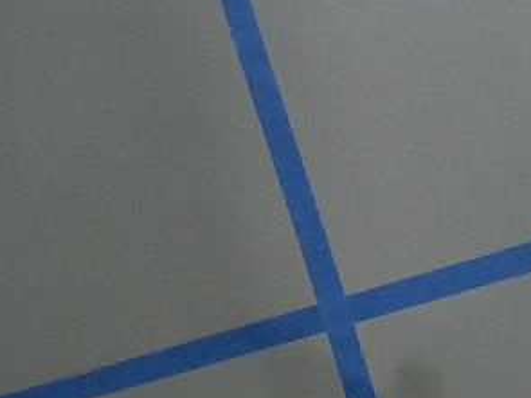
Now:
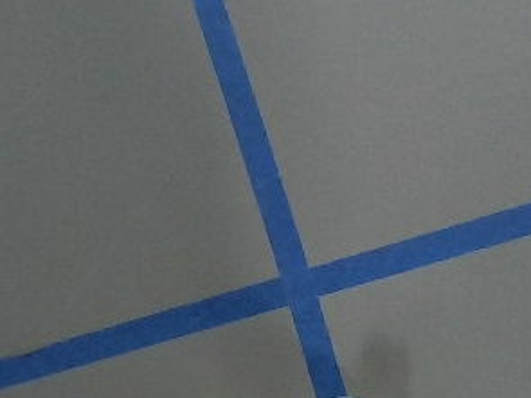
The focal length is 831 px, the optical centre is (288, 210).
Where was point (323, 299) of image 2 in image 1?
[358, 326]
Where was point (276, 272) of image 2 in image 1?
[314, 300]
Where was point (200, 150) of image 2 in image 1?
[241, 184]
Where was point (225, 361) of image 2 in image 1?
[266, 384]
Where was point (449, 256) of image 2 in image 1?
[479, 285]
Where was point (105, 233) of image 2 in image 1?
[151, 262]
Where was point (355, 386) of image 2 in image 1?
out of view
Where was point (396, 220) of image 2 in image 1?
[429, 251]
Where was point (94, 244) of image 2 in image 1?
[140, 272]
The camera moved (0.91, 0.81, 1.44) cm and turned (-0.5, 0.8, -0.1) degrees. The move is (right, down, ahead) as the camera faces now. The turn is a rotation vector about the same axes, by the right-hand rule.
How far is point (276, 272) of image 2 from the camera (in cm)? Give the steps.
Match in image 1: (314, 300)
Lens distortion: small
With the camera's turn undone = (314, 300) rotated by (0.5, -0.8, 0.1) degrees = (302, 293)
Parallax in x = 302 - 276 = 26 px
Pixels from centre = 302 - 288 = 14 px
Depth = (focal length * move right - pixels from centre * move ahead) / parallax = (831 * 0.91 - 14 * 1.44) / 26 = (756.21 - 20.16) / 26 = 736.05 / 26 = 28.3 cm
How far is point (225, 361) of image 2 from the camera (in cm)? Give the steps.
Match in image 1: (266, 384)
Lens distortion: small
With the camera's turn undone = (266, 384) rotated by (0.5, -0.8, 0.1) degrees = (254, 376)
Parallax in x = 254 - 225 = 29 px
Pixels from centre = 254 - 288 = -34 px
Depth = (focal length * move right - pixels from centre * move ahead) / parallax = (831 * 0.91 - (-34) * 1.44) / 29 = (756.21 - (-48.96)) / 29 = 805.17 / 29 = 27.8 cm
